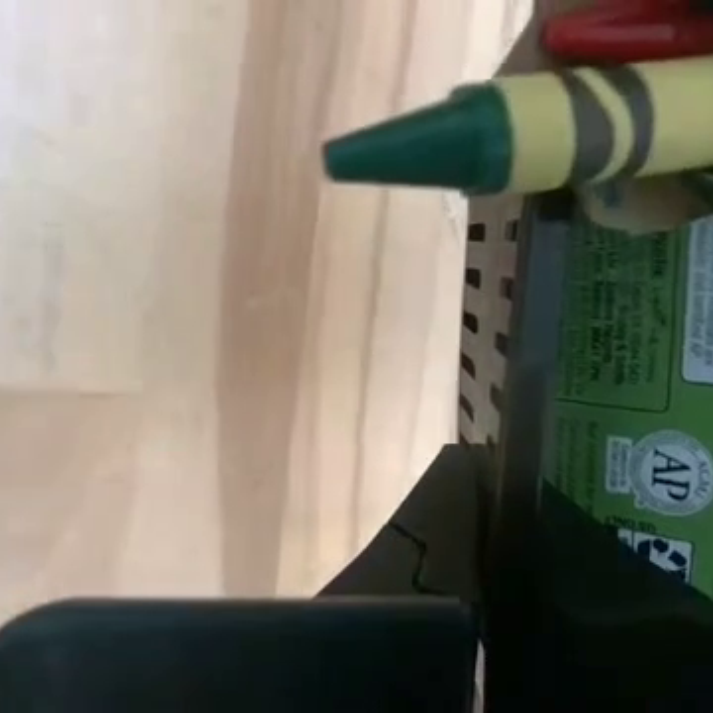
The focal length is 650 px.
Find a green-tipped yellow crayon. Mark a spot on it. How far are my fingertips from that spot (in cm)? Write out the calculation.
Where the fingertips would meet: pixel (485, 469), depth ≈ 10.9 cm
Green-tipped yellow crayon: pixel (549, 129), depth ≈ 6.3 cm
Forward = object depth - fingertip depth = 6.3 - 10.9 = -4.6 cm
Right of the fingertips ≈ 0.2 cm
Down from the fingertips ≈ -4.1 cm
Straight-line distance = sqrt(forward^2 + right^2 + down^2) = sqrt((-4.6)^2 + 0.2^2 + (-4.1)^2) = 6.2 cm
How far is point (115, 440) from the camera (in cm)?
17.9
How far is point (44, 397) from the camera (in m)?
0.169
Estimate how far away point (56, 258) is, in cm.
16.6
